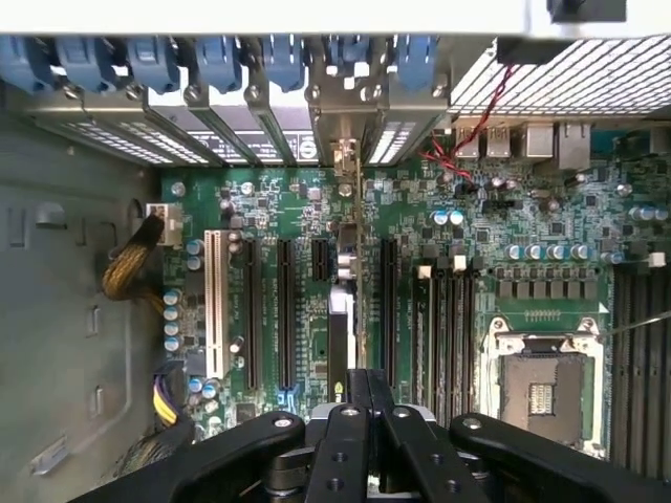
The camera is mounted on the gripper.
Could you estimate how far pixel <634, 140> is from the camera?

~241mm

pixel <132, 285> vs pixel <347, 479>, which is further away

Pixel <132, 285>

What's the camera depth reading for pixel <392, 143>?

~184mm

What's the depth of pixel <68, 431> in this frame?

~172mm

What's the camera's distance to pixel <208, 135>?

~178mm

